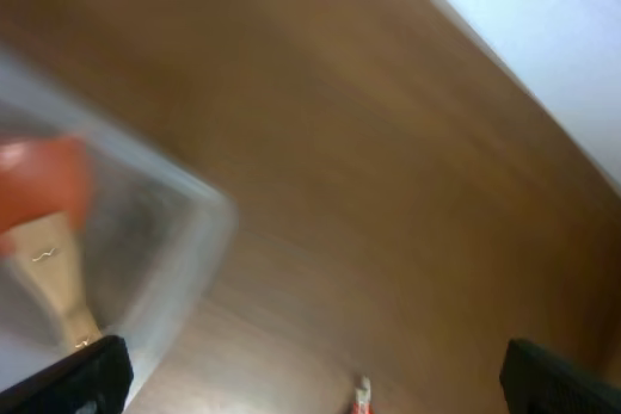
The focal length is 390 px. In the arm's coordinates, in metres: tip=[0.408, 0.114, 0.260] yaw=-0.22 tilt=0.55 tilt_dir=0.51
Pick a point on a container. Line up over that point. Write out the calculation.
Container: at (154, 239)
Spot straight below the gripper: (184, 233)
Gap right in the picture ≈ -0.025 m
Gap up in the picture ≈ -0.004 m
Picture right, in the arm's axes = (cos(yaw), sin(yaw)) = (cos(-0.22), sin(-0.22)) = (0.976, -0.218)
Picture up, in the arm's axes = (-sin(yaw), cos(yaw)) = (0.218, 0.976)
Move = gap right · picture right + gap up · picture up = -0.025 · (0.976, -0.218) + (-0.004) · (0.218, 0.976) = (-0.025, 0.002) m
Target = tip + move = (0.408, 0.114) + (-0.025, 0.002) = (0.383, 0.116) m
Length of the move = √((-0.025)² + 0.002²) = 0.025 m
Lined up before the move (within 0.02 m)? 0.025 ≥ 0.02, so no
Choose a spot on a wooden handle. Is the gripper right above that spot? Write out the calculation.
Wooden handle: at (45, 255)
Spot straight below the gripper: (184, 233)
Gap right in the picture ≈ -0.100 m
Gap up in the picture ≈ -0.010 m
Picture right, in the arm's axes = (cos(yaw), sin(yaw)) = (cos(-0.22), sin(-0.22)) = (0.976, -0.218)
Picture up, in the arm's axes = (-sin(yaw), cos(yaw)) = (0.218, 0.976)
Move = gap right · picture right + gap up · picture up = -0.100 · (0.976, -0.218) + (-0.010) · (0.218, 0.976) = (-0.100, 0.012) m
Target = tip + move = (0.408, 0.114) + (-0.100, 0.012) = (0.308, 0.126) m
Length of the move = √((-0.100)² + 0.012²) = 0.101 m
Lined up (within 0.02 m)? 0.101 ≥ 0.02, so no
